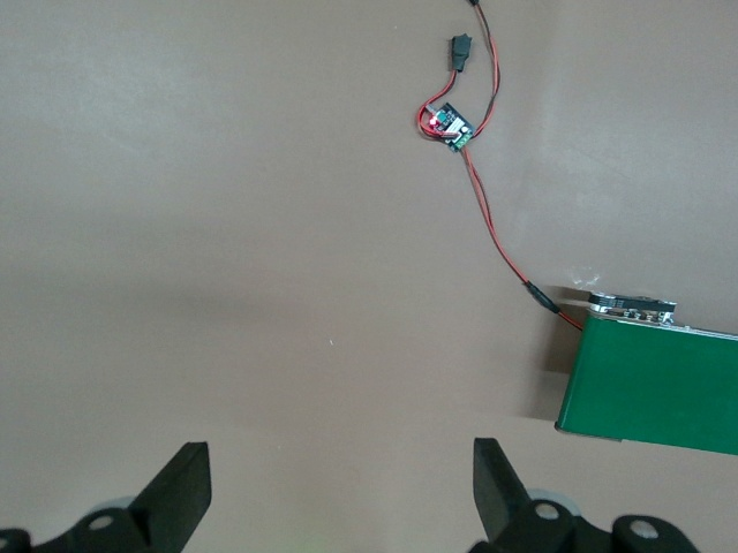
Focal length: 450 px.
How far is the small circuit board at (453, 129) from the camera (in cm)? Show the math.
True span: about 5.0 cm
Endpoints: (436, 112), (466, 142)
Apparent span = sqrt((466 - 436)^2 + (142 - 112)^2) = 42 px
Depth = focal length * true span / apparent span = 450 * 5.0 / 42 = 53.6 cm
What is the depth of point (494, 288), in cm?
58.0
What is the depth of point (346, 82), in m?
0.523
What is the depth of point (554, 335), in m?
0.595
